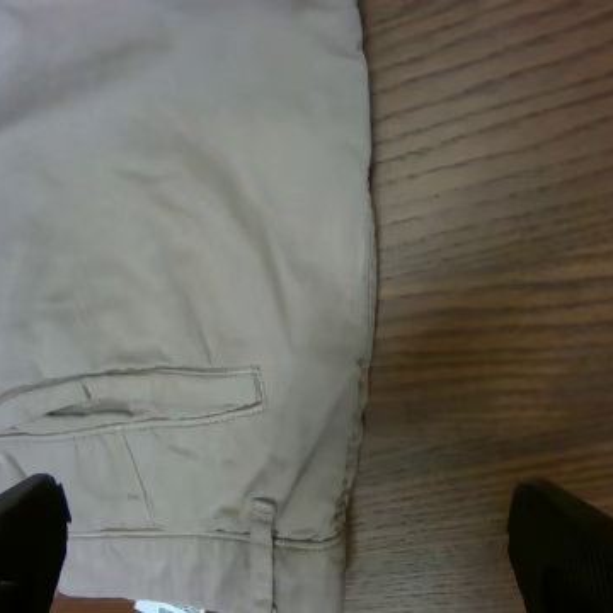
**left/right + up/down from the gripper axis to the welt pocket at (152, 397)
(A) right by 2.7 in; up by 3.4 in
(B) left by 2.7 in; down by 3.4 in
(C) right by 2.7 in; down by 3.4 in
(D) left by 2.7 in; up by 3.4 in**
(B) left by 2.7 in; down by 3.4 in

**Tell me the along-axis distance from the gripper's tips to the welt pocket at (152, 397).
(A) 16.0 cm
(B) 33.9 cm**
(A) 16.0 cm

